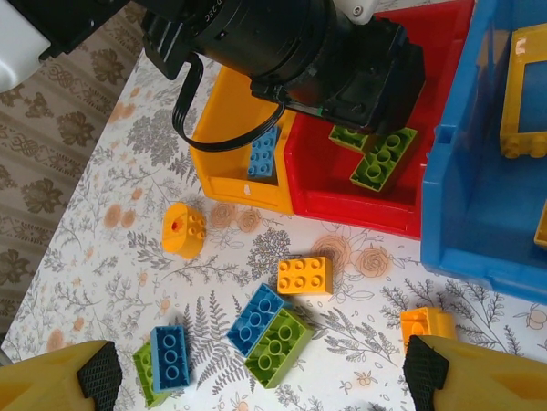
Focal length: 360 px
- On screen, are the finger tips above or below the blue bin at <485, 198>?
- In the image, the finger tips are below the blue bin at <485, 198>.
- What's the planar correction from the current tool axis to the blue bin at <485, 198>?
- To center the blue bin at <485, 198> on the tool axis, the gripper moves 181 mm to the right and 32 mm down.
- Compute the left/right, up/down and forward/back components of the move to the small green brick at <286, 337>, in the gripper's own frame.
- Shift 26 mm to the right, 161 mm down and 176 mm forward.
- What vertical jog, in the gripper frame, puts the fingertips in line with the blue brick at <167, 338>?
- The gripper's vertical error to the blue brick at <167, 338>, expressed in its own frame, is 208 mm down.
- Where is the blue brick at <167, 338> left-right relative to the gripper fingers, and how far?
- My estimate is 98 mm to the left.
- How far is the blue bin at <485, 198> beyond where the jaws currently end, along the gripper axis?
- 190 mm in the pointing direction.
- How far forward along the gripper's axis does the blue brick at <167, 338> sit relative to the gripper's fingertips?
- 225 mm from the fingertips.
